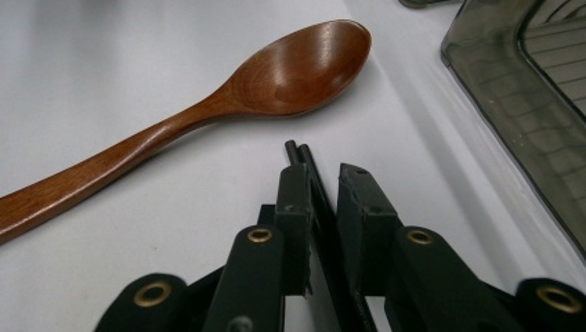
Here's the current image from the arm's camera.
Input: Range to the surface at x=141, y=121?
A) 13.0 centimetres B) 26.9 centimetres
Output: A) 13.0 centimetres
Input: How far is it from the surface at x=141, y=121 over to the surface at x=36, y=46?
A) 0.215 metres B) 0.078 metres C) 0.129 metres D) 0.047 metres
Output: B) 0.078 metres
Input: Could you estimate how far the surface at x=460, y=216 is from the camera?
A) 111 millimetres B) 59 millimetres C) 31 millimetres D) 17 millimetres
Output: A) 111 millimetres
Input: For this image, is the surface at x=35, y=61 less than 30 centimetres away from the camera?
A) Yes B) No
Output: A) Yes
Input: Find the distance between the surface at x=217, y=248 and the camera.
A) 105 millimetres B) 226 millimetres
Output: A) 105 millimetres
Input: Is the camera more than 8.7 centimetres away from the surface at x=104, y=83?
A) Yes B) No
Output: A) Yes
